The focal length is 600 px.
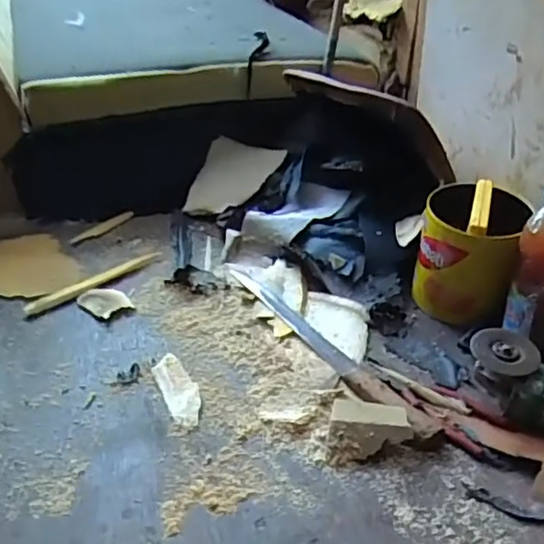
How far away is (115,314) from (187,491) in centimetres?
33.9

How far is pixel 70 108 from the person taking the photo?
107.5cm

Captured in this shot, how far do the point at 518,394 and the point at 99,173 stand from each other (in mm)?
845

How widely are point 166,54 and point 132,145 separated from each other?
0.303m

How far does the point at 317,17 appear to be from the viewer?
1.633 metres

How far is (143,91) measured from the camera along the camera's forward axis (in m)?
1.099

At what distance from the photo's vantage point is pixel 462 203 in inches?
34.83

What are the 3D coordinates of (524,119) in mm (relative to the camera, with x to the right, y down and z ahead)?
(350, -210, 838)

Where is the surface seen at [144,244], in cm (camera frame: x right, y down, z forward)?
(-21.7, -4.5, 104.0)

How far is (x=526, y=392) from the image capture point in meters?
0.677

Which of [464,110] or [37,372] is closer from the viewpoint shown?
[37,372]

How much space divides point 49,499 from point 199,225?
570mm

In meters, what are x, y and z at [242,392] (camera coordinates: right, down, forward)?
(-0.038, 0.156, 0.766)

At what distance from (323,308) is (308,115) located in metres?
0.369

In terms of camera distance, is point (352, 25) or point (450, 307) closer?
point (450, 307)

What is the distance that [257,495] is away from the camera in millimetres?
641

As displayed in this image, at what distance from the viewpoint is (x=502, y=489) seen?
2.103 feet

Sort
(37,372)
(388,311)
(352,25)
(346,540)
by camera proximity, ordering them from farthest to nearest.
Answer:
(352,25) > (388,311) > (37,372) > (346,540)

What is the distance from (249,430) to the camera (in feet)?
2.341

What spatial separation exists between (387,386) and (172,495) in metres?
0.290

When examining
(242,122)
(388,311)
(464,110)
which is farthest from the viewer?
(242,122)

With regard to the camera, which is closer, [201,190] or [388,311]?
[388,311]

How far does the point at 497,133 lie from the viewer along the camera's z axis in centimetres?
91.1
